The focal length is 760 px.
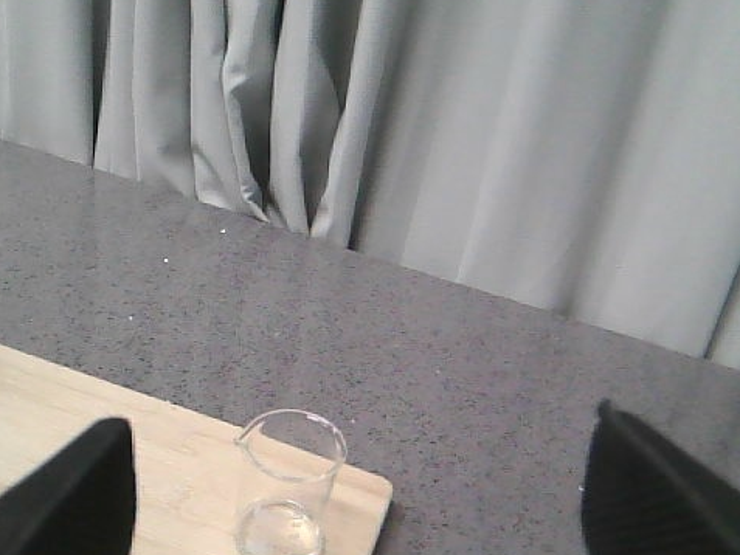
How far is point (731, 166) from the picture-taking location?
2.030ft

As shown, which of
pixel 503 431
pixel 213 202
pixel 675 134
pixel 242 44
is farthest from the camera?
pixel 213 202

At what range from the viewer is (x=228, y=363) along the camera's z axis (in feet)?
1.768

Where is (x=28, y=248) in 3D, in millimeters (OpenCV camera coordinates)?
(-279, -24, 626)

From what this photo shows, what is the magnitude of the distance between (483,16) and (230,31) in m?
0.227

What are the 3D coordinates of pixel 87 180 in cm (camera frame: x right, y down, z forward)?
(-28.4, -9.8, 76.8)

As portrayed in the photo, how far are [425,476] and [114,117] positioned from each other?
50.7 centimetres

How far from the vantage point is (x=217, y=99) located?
71.8 centimetres

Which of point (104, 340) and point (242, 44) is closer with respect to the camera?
point (104, 340)

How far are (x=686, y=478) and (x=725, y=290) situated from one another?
63.0 cm

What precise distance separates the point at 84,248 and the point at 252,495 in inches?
14.18

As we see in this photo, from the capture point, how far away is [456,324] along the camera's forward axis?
2.156 ft

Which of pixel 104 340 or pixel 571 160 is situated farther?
pixel 571 160

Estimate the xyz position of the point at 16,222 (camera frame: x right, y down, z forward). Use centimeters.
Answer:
(-30.4, -4.8, 65.9)

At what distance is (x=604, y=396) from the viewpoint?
1.972 feet

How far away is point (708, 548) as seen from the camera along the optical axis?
0.082 m

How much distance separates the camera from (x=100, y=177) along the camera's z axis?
78.2 centimetres

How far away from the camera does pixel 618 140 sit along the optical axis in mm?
657

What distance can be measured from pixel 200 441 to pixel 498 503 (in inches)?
7.19

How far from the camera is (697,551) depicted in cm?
8.5

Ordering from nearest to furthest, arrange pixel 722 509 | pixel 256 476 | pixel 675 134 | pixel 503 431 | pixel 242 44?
pixel 722 509
pixel 256 476
pixel 503 431
pixel 675 134
pixel 242 44

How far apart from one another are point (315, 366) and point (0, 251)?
275 mm

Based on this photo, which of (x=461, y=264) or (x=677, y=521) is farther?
(x=461, y=264)
